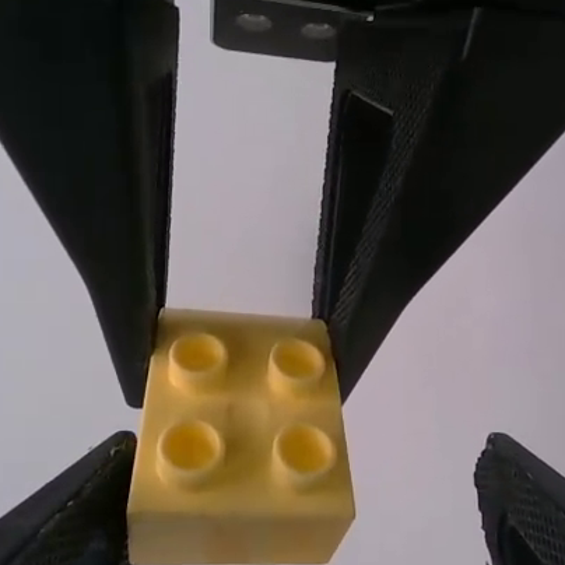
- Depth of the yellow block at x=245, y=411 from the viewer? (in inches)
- I'd say 3.3 in.
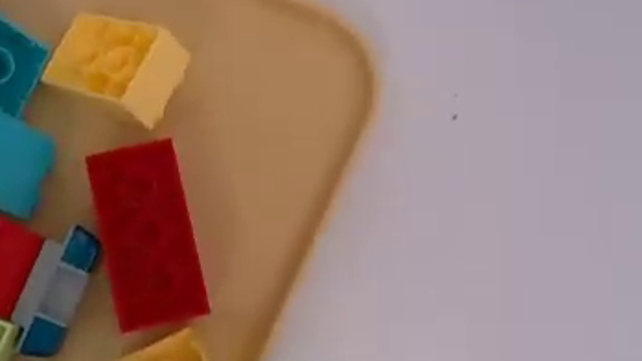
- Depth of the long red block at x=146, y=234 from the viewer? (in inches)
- I'd say 10.1 in.
